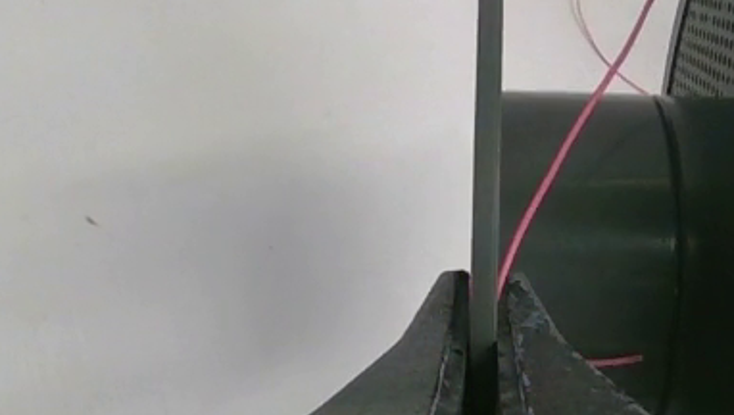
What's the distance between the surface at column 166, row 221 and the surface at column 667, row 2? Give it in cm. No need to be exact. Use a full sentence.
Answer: Going straight from the surface at column 166, row 221 to the surface at column 667, row 2 covers 35 centimeters.
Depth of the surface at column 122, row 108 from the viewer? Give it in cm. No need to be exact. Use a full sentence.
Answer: Seen from the camera, the surface at column 122, row 108 lies at a depth of 46 centimeters.
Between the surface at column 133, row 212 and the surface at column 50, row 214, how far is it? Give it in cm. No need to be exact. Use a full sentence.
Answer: The distance separating the surface at column 50, row 214 and the surface at column 133, row 212 is roughly 4 centimeters.
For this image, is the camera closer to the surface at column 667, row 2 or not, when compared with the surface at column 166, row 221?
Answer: No.
